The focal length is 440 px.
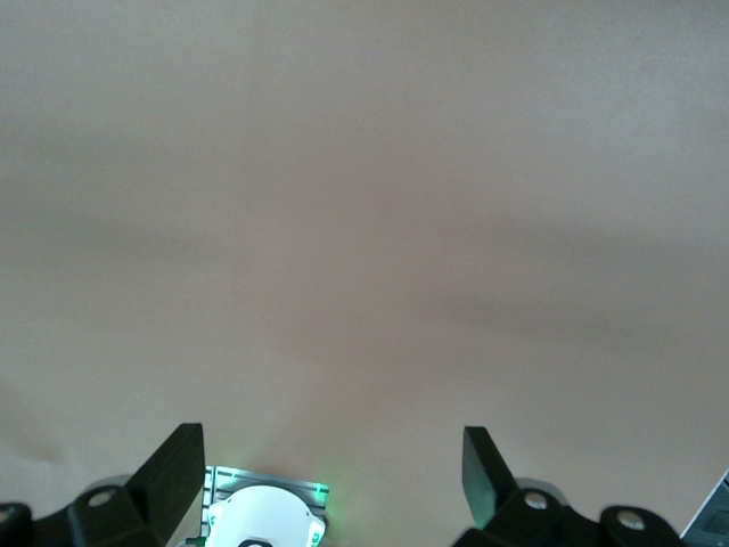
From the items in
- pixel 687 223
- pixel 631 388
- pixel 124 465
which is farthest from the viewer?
pixel 124 465

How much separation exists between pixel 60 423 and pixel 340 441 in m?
0.421

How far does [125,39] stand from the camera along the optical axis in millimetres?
457

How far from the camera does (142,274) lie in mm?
559

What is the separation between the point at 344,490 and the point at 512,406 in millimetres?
294

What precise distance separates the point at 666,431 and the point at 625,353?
15.7 cm

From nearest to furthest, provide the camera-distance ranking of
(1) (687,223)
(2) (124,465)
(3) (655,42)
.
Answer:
1. (3) (655,42)
2. (1) (687,223)
3. (2) (124,465)

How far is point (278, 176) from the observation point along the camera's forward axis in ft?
1.662

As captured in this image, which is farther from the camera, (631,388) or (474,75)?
(631,388)

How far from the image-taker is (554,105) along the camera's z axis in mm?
470

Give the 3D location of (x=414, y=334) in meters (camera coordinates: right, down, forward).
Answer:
(0.061, 0.078, 0.581)

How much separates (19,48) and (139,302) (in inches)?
12.02

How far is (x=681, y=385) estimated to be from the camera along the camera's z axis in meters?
0.600

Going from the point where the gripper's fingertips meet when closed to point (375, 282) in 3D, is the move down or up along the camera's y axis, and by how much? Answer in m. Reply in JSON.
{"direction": "up", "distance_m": 0.051}

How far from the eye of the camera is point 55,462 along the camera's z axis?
0.686 m

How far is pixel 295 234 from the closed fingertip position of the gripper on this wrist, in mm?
392

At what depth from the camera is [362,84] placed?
0.467 metres

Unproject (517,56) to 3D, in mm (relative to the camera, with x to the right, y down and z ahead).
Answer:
(155, -226, 453)

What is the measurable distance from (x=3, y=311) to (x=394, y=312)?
52.2cm

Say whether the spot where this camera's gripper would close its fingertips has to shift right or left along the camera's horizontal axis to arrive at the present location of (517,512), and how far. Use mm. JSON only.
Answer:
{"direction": "right", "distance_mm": 45}

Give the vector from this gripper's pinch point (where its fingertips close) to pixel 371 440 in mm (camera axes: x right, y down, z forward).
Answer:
(17, 185, 488)

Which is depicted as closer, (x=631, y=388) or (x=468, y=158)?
(x=468, y=158)

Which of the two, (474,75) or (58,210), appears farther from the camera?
(58,210)

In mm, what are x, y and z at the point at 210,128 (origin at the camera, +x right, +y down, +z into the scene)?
(-175, -164, 489)

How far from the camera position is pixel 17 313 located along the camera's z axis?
586 mm

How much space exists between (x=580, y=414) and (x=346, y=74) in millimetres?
546

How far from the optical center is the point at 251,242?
1.766ft
